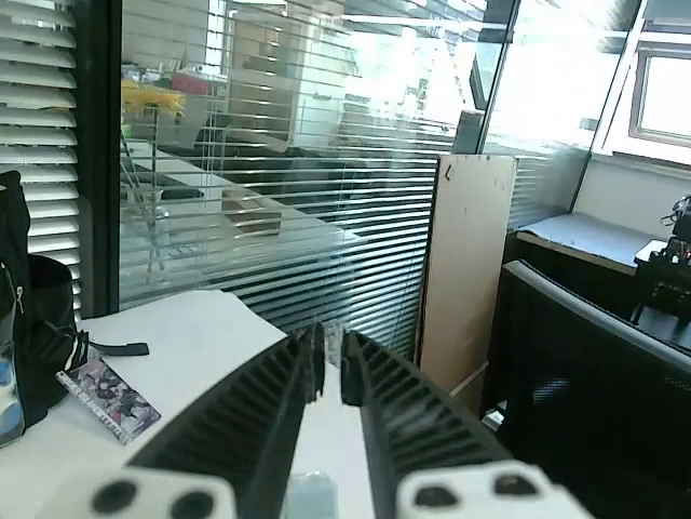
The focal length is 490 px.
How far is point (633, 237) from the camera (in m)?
1.518
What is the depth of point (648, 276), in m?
1.017
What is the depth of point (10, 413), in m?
0.433
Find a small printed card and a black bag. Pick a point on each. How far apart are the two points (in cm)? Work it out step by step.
Small printed card: pixel (109, 399), depth: about 49.4 cm
Black bag: pixel (27, 314), depth: about 43.7 cm
Gap across the image: about 10.3 cm
Depth gap = 49.4 - 43.7 = 5.7 cm
Distance = sqrt(gap across the image^2 + depth gap^2) = sqrt(10.3^2 + 5.7^2) = 11.8 cm
